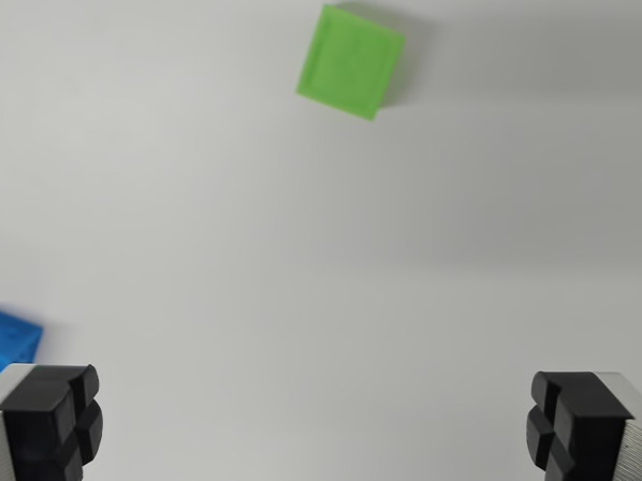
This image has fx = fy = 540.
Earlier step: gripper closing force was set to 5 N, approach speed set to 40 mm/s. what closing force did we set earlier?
5 N
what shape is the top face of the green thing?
Roughly square
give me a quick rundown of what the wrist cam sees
A mostly empty, plain pale grey surface with a green block near the top and part of a blue object cut off at the left edge. Two dark gripper fingers show in the bottom corners, with nothing between them. Soft shadows fall across the right side.
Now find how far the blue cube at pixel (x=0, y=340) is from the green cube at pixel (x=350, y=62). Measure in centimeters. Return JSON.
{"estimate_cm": 33.7}
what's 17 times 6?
102
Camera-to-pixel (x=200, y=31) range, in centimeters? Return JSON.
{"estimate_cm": 38.1}
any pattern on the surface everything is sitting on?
No, it's plain apart from shadows
